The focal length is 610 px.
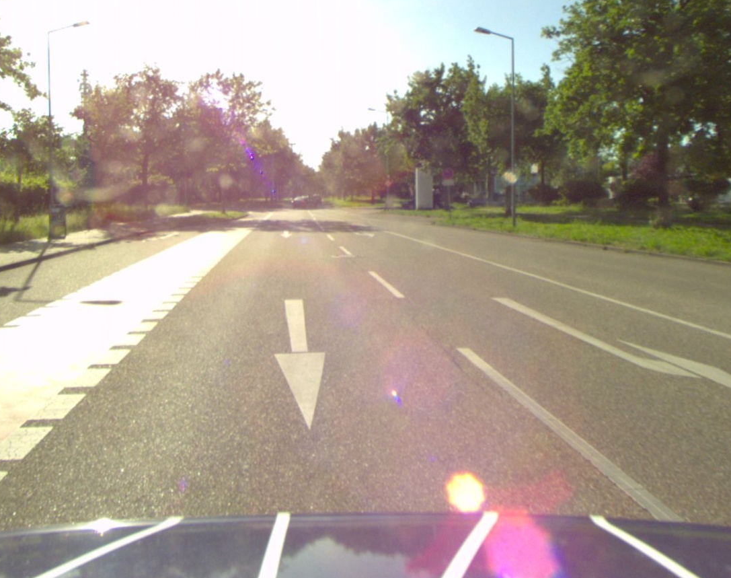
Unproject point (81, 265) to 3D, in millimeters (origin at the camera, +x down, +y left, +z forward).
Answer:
(-571, 7394, 14980)

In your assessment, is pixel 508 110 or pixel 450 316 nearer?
pixel 450 316

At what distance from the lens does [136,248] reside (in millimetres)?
19695

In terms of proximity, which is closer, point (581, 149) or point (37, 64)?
point (37, 64)

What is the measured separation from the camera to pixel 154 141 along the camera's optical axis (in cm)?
4639

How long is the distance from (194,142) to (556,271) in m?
34.2

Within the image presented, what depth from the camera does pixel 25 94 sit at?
58.1 ft

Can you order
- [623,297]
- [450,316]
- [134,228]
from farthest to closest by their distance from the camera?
[134,228] → [623,297] → [450,316]

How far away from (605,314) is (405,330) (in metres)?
3.17

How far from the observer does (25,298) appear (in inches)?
401

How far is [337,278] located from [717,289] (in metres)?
6.77

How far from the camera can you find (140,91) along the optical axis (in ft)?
147

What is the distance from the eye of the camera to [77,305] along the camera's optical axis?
30.7 ft

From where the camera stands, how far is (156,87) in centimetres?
4542

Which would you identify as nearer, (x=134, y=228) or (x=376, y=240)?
(x=376, y=240)

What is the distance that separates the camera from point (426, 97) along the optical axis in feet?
134

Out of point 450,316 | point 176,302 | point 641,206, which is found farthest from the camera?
point 641,206

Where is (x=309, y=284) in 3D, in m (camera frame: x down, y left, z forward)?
(-0.11, 1.12, 11.33)

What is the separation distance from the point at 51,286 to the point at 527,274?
9.64 meters

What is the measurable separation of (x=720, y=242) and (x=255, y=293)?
13.4m

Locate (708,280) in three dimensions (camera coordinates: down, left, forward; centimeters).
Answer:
(-25, -654, 1307)

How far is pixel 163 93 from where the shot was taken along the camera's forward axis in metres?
44.7

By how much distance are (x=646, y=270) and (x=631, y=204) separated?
2776 cm
